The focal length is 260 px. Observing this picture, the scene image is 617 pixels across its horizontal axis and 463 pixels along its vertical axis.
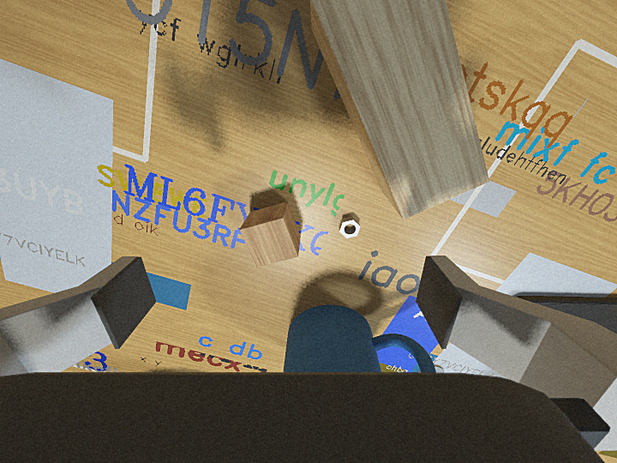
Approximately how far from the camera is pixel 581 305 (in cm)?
20.1

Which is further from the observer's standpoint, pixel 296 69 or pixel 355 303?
pixel 355 303

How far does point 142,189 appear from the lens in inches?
6.95

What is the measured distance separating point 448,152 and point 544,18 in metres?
0.093

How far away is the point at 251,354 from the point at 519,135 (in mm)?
272

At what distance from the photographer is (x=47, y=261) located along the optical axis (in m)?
0.206

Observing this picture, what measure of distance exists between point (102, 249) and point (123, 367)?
5.67 inches

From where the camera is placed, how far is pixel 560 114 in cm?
14.9

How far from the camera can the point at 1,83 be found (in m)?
0.150

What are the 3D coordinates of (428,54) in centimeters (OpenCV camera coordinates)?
(4.6, -6.8, 9.9)

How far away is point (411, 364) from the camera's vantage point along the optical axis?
0.249 m

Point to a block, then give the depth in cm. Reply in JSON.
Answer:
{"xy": [404, 96], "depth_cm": 10.6}

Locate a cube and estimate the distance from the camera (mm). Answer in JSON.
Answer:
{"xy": [271, 234], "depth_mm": 157}

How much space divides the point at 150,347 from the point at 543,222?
0.347 m

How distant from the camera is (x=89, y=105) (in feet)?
0.504

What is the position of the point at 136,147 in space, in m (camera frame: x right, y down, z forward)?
(-0.110, -0.054, 0.164)

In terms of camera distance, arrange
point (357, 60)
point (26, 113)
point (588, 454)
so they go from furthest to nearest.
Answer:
point (26, 113), point (357, 60), point (588, 454)

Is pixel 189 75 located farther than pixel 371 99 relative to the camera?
Yes

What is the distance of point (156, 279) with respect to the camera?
21.1 cm

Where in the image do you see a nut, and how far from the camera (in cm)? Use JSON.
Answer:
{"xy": [351, 231], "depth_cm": 18.3}
